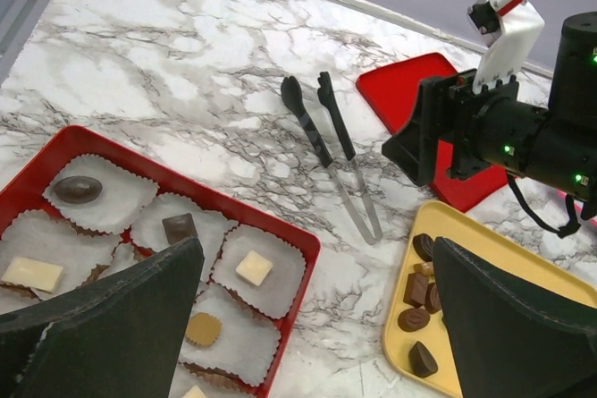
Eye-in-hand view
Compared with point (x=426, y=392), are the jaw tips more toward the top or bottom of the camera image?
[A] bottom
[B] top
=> B
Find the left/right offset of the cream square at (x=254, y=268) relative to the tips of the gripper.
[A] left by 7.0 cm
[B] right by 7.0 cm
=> A
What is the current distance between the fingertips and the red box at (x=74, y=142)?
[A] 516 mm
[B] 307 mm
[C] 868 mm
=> B
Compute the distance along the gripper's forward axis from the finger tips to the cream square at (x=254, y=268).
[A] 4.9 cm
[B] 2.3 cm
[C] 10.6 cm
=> C
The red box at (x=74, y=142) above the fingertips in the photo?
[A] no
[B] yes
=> B
